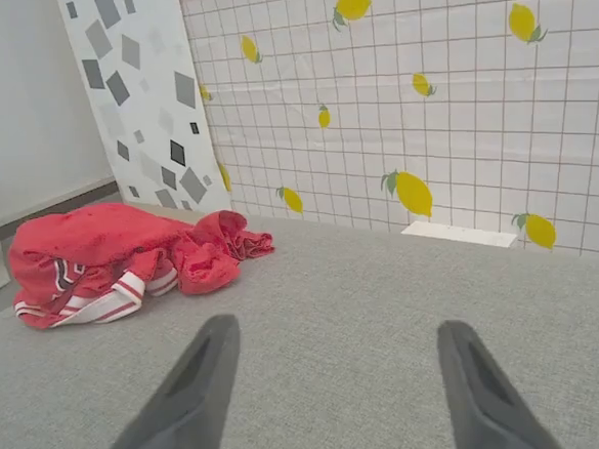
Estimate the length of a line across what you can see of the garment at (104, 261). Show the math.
True size ≈ 19.3 cm
Opposite edges: (19, 282), (243, 229)
Size in the image = √((243 − 19)² + (282 − 229)²) = 230 px
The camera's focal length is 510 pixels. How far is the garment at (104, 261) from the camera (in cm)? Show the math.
Distance = focal length × true size / size in the image = 510 × 19.3 / 230 = 42.8 cm
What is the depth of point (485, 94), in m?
0.859
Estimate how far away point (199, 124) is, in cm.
130.5
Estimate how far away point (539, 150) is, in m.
0.851
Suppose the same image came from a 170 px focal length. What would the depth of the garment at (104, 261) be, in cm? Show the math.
Distance = focal length × true size / size in the image = 170 × 19.3 / 230 = 14.3 cm
